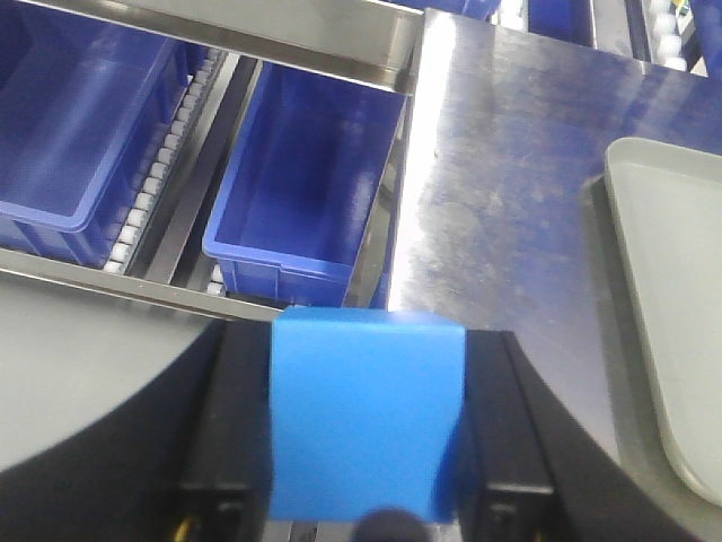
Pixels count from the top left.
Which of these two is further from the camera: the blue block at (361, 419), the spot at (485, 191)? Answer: The spot at (485, 191)
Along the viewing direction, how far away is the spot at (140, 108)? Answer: Approximately 89.2 cm
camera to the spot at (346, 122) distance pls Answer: Approximately 116.2 cm
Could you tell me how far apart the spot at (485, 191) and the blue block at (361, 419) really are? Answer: Approximately 27.8 cm
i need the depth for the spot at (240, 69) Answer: Approximately 122.4 cm
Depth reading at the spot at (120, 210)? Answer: Approximately 90.9 cm
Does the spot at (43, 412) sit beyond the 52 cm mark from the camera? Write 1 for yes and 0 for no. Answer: 1
